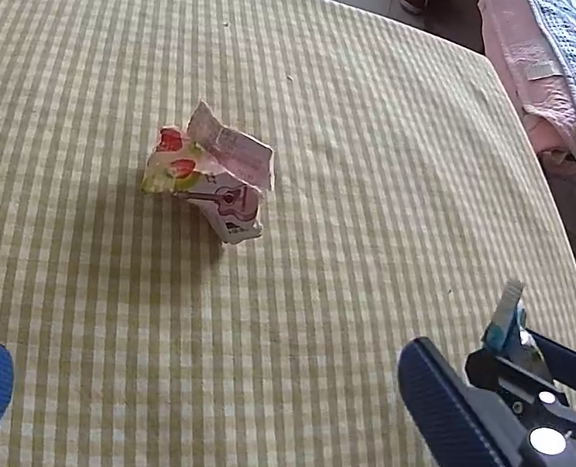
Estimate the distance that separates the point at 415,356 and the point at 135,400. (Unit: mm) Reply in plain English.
Straight-line distance, the point at 415,356 to the point at 135,400: 139 mm.
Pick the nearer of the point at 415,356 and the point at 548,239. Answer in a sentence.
Looking at the point at 415,356 and the point at 548,239, the camera sits closer to the point at 415,356.
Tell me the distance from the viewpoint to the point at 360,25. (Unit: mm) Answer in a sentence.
The point at 360,25 appears at a camera distance of 421 mm.
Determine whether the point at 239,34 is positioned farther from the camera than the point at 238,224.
Yes.
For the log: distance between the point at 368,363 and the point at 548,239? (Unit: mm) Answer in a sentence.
The point at 368,363 and the point at 548,239 sit about 235 mm from each other.
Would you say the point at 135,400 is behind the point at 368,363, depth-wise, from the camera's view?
No.
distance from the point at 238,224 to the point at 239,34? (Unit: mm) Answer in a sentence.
The direct distance between the point at 238,224 and the point at 239,34 works out to 184 mm.
